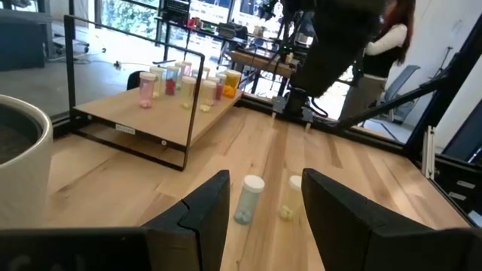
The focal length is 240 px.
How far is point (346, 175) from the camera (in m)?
0.522
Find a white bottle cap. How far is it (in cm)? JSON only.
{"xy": [149, 77], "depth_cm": 47.2}
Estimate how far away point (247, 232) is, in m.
0.312
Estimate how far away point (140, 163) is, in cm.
37.8
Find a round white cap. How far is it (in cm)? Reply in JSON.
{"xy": [253, 184], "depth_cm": 30.0}
